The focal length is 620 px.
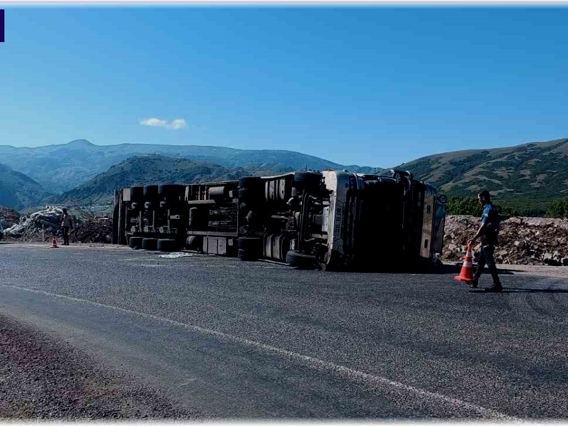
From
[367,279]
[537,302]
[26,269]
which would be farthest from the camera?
[26,269]

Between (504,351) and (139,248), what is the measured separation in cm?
1937

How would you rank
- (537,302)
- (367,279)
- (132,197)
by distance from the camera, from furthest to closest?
(132,197) > (367,279) > (537,302)

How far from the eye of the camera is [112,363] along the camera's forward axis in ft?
20.6

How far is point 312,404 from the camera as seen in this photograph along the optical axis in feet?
16.1

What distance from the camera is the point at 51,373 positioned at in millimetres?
5827

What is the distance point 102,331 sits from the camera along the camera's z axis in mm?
7868

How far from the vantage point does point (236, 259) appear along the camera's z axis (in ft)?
61.8

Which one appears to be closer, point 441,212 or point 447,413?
point 447,413

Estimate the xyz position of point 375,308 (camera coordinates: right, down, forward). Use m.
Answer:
(1.33, 1.41, 9.16)

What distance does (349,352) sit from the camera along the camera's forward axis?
21.3ft

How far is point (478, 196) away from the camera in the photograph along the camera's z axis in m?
11.7

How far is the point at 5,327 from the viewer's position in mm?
8027

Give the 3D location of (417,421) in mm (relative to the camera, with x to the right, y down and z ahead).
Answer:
(961, 1499, 4503)

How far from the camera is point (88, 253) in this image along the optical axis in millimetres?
21735

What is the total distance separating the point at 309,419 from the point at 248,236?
1409 cm

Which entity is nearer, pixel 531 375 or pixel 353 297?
pixel 531 375

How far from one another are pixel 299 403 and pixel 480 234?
704 centimetres

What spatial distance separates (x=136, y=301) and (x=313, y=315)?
10.6ft

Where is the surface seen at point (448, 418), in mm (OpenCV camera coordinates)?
(1187, 1488, 4527)

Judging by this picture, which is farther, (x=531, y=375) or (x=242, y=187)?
(x=242, y=187)

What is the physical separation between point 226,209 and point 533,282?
1027cm

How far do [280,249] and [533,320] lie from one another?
943 centimetres
